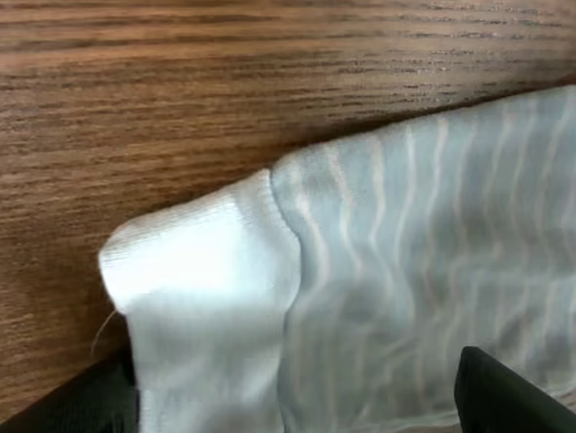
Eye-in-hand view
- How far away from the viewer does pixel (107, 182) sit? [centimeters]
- 8.4 centimeters
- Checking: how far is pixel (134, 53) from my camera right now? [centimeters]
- 7.9 centimeters
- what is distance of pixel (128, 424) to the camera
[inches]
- 3.6 inches
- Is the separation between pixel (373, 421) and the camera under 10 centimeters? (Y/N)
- N
